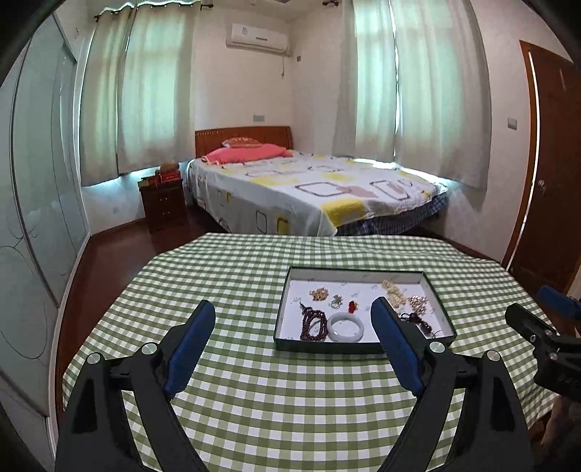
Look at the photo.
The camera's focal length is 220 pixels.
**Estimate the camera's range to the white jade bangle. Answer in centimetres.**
35.1

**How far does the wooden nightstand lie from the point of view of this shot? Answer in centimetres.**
192.0

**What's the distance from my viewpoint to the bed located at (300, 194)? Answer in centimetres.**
90.7

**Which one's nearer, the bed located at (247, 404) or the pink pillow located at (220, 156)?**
bed

